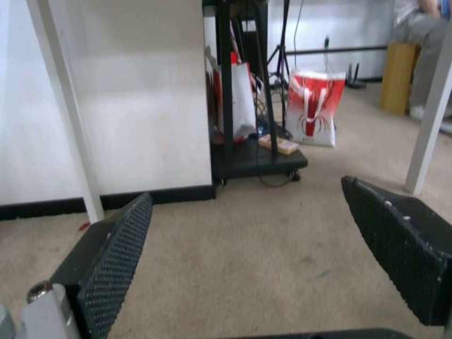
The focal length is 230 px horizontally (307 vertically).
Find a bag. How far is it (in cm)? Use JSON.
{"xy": [314, 92], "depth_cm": 122.9}
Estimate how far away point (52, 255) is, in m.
0.71
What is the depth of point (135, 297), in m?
0.58
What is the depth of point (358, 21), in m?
2.71
